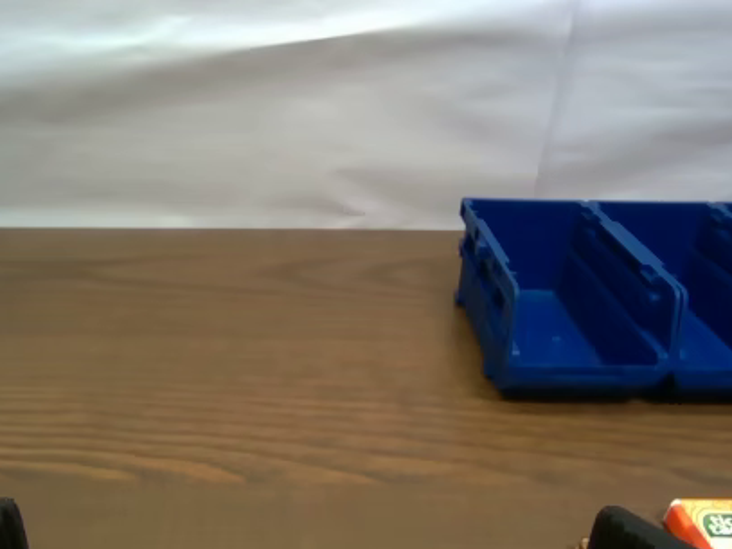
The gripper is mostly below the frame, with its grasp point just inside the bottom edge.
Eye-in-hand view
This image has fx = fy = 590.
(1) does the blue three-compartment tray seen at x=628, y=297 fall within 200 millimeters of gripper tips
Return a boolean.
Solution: False
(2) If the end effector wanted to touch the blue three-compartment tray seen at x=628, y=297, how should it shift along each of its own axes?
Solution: Right by 201 millimeters, down by 81 millimeters, forward by 294 millimeters.
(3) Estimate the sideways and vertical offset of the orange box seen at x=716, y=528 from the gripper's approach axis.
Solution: Right by 157 millimeters, down by 96 millimeters.
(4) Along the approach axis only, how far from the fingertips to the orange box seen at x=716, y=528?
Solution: 105 millimeters.
